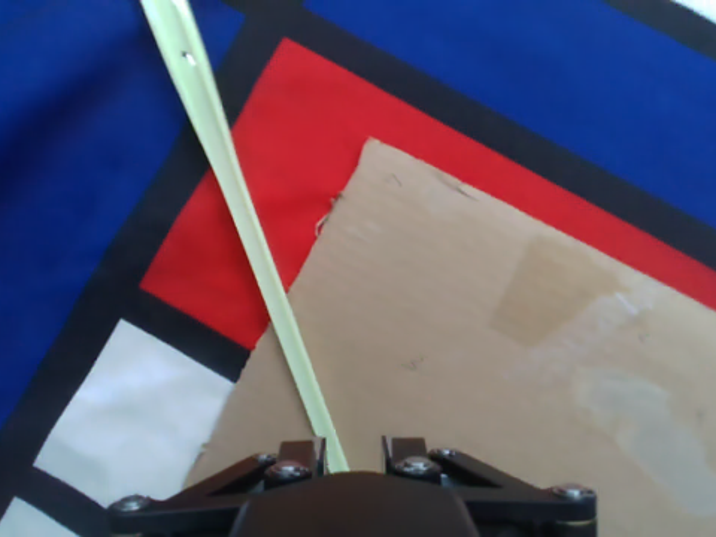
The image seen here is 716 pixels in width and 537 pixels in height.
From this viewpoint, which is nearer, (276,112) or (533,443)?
(533,443)

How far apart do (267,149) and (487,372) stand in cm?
17.8

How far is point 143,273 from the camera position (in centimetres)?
39.1

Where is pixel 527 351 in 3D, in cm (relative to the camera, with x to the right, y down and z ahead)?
(9.4, 4.6, 37.3)

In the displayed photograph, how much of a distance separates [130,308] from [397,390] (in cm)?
16.0

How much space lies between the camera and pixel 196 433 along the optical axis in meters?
0.383

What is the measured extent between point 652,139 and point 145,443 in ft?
1.096

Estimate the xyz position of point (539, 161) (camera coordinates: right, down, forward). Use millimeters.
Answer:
(103, -61, 382)

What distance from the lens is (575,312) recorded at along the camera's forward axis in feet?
1.222

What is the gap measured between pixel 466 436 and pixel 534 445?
0.037 meters

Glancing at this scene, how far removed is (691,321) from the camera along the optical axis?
0.369 metres

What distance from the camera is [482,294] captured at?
37.6cm

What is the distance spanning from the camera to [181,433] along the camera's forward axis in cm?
38.4

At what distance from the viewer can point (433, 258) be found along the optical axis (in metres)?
0.380

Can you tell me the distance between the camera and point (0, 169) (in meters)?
0.394

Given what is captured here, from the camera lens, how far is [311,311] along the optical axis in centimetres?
38.2

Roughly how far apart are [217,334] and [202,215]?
0.070 metres

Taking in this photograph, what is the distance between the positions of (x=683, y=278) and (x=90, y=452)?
0.347 meters

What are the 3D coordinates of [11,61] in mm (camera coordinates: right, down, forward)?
(-200, -119, 391)
